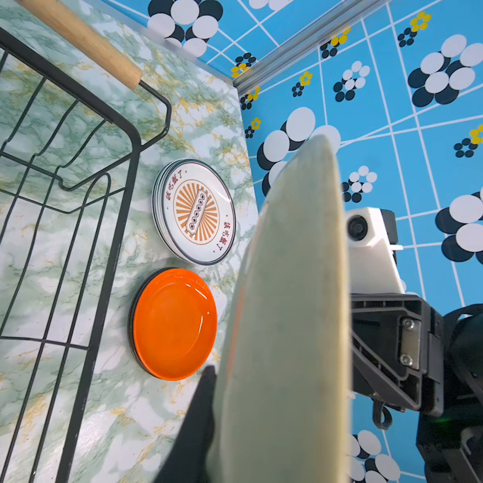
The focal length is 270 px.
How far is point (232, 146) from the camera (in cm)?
65.8
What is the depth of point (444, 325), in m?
0.20
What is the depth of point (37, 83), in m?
0.35
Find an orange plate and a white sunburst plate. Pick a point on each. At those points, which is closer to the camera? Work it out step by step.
Orange plate: pixel (174, 319), depth ≈ 42.3 cm
White sunburst plate: pixel (193, 207), depth ≈ 48.2 cm
Depths: 42.3 < 48.2
Closer to the camera: orange plate
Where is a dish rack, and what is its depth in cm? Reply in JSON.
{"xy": [61, 190], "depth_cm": 34.9}
